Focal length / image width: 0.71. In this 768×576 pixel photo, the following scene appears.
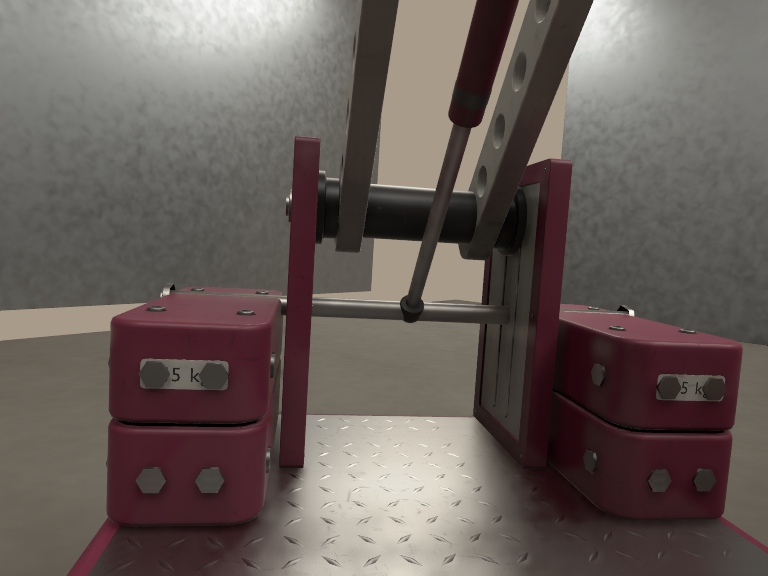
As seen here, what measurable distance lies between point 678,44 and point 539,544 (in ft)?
12.925

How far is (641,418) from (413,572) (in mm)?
229

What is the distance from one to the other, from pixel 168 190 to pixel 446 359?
2247mm

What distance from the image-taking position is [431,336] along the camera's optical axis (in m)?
2.849

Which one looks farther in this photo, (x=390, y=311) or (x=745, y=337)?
(x=745, y=337)

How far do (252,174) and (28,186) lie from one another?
4.896ft

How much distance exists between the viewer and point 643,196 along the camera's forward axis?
3.641m

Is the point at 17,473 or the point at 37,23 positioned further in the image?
the point at 37,23

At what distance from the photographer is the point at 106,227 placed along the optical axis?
3.228 meters

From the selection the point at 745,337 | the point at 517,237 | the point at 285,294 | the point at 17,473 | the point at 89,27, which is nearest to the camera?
the point at 517,237

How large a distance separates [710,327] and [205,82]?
142.16 inches

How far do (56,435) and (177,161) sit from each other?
2672mm

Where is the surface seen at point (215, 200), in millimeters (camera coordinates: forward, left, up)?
(3805, 1166, 605)

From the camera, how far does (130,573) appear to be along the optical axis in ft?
1.177

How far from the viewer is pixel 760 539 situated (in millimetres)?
939

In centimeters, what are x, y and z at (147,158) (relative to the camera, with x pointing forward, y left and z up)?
(338.6, 145.6, 79.7)

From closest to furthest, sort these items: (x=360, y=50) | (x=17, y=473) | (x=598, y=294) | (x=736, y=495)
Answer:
(x=360, y=50), (x=17, y=473), (x=736, y=495), (x=598, y=294)

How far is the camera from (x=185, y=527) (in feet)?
1.373

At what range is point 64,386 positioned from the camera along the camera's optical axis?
5.185 feet

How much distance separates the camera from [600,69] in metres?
3.782

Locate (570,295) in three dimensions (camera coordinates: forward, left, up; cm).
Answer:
(394.9, -133.9, -5.4)

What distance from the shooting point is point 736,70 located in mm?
3312

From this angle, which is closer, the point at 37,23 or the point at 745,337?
the point at 37,23
